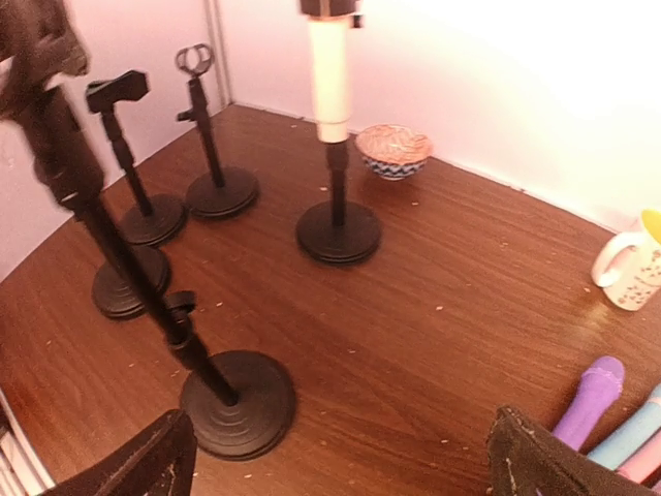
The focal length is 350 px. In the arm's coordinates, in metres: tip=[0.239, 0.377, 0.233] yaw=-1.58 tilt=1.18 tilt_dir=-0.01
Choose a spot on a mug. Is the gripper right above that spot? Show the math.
Mug: pixel (627, 266)
Where the gripper would land: (344, 489)
Error right in the picture ≈ 0.359 m
Error up in the picture ≈ 0.185 m
Picture right, in the arm's axes = (cos(yaw), sin(yaw)) = (cos(-1.58), sin(-1.58)) = (-0.009, -1.000)
Picture up, in the arm's axes = (-sin(yaw), cos(yaw)) = (1.000, -0.009)
Move = error right · picture right + error up · picture up = 0.359 · (-0.009, -1.000) + 0.185 · (1.000, -0.009) = (0.182, -0.361) m
Goal = tip + move = (0.239, 0.377) + (0.182, -0.361) = (0.421, 0.016) m
Distance to move = √(0.182² + (-0.361)²) = 0.404 m
Lined up (within 0.02 m)? 0.404 ≥ 0.02, so no
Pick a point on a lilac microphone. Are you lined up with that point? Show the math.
Lilac microphone: pixel (600, 388)
Where the gripper would land: (344, 489)
Error right in the picture ≈ 0.260 m
Error up in the picture ≈ 0.053 m
Picture right, in the arm's axes = (cos(yaw), sin(yaw)) = (cos(-1.58), sin(-1.58)) = (-0.009, -1.000)
Picture up, in the arm's axes = (-sin(yaw), cos(yaw)) = (1.000, -0.009)
Move = error right · picture right + error up · picture up = 0.260 · (-0.009, -1.000) + 0.053 · (1.000, -0.009) = (0.051, -0.260) m
Goal = tip + move = (0.239, 0.377) + (0.051, -0.260) = (0.290, 0.117) m
Distance to move = √(0.051² + (-0.260)²) = 0.265 m
Lined up (within 0.02 m)? 0.265 ≥ 0.02, so no
